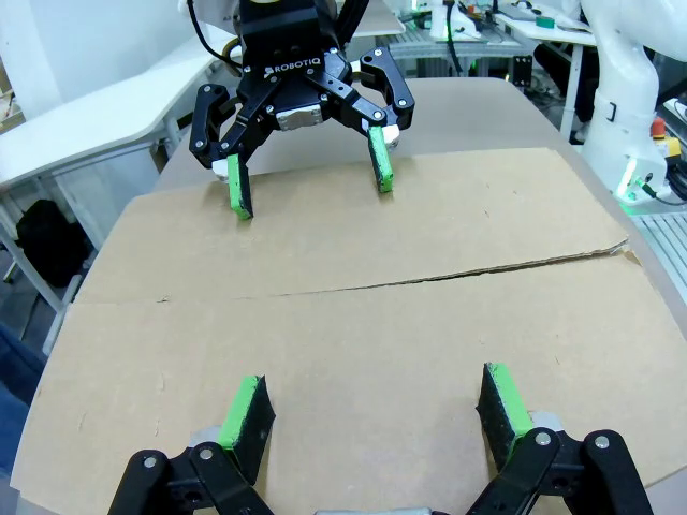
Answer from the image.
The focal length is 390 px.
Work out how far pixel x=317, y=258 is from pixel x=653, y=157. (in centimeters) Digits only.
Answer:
67.0
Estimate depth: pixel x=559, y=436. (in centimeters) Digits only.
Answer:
8.8
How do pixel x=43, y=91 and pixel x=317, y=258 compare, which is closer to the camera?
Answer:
pixel x=317, y=258
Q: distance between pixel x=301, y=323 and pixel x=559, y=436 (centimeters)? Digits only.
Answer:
12.5
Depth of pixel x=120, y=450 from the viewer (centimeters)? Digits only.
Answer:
13.3
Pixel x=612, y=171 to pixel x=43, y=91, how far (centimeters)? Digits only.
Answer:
199.6
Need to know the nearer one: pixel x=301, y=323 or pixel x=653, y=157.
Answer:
pixel x=301, y=323
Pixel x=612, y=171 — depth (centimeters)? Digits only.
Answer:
54.7
